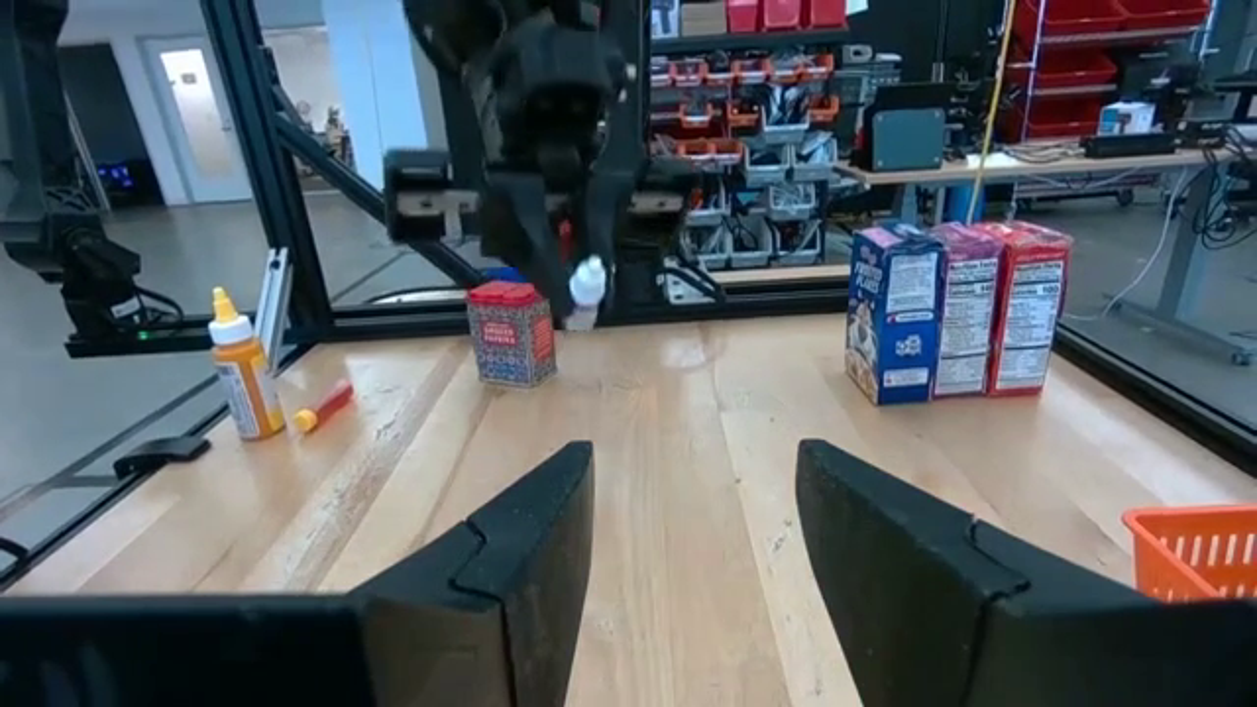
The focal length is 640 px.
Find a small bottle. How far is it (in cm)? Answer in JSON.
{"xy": [238, 346], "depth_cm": 47.4}
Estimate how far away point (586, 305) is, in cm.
32.7
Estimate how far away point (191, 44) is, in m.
4.530
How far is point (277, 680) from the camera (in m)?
0.036
